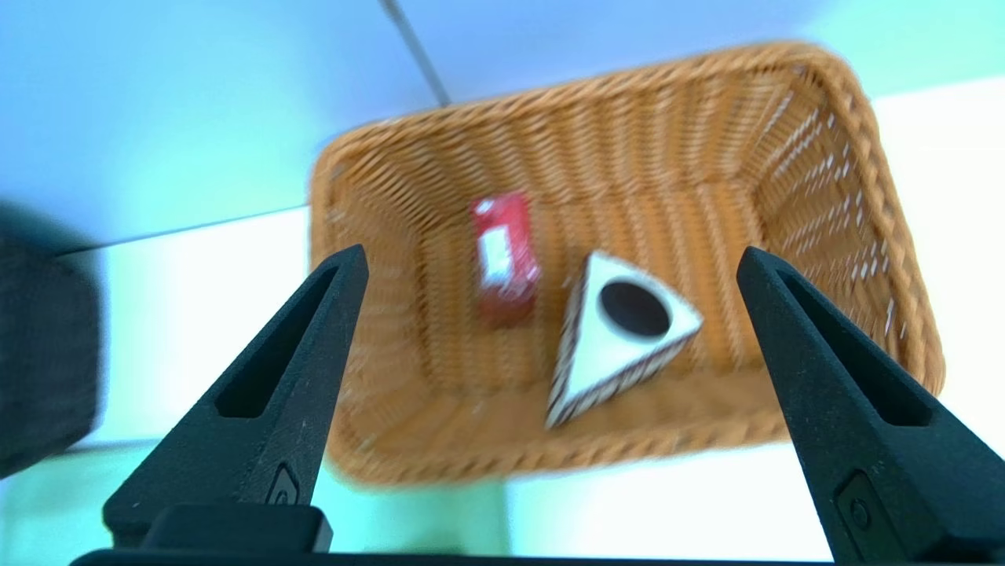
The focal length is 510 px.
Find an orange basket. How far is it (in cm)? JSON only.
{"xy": [685, 159], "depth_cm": 31.5}
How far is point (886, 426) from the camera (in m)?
0.07
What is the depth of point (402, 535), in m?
0.33
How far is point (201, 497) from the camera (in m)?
0.06
